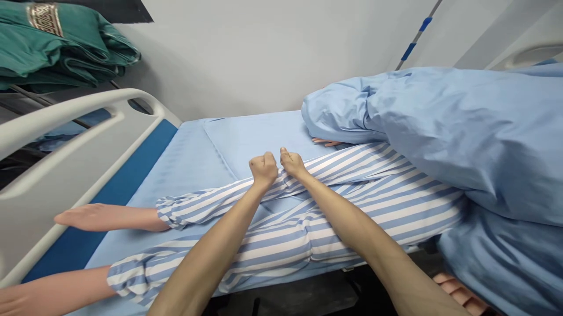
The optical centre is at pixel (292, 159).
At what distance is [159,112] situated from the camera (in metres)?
0.64

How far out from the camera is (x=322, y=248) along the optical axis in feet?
0.90

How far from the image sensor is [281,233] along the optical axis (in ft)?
0.97

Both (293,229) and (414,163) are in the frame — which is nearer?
(293,229)

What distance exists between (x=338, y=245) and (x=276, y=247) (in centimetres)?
12.3

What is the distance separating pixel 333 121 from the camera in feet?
1.58

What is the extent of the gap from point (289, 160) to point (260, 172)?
8.9cm

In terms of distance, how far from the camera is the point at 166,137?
2.148 ft

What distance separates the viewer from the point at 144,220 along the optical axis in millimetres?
333

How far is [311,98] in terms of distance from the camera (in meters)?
0.53

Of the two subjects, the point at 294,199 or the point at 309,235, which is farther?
the point at 294,199

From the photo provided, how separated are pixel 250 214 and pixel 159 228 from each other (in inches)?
11.39

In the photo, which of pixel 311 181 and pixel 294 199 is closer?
pixel 311 181

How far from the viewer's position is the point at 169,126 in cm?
68.7

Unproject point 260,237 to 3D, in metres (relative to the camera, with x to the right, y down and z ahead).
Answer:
(-0.067, 0.220, 0.289)

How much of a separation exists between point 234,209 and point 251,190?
0.176ft

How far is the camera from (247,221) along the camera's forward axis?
25.0 centimetres

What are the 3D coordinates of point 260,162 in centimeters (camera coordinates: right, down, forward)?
(-6.8, 1.1, 29.2)

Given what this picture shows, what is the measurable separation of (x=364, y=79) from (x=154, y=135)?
871 mm

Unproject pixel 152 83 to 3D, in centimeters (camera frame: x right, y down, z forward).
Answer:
(-92.1, -65.2, 90.4)

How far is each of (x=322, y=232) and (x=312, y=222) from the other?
3.2 cm
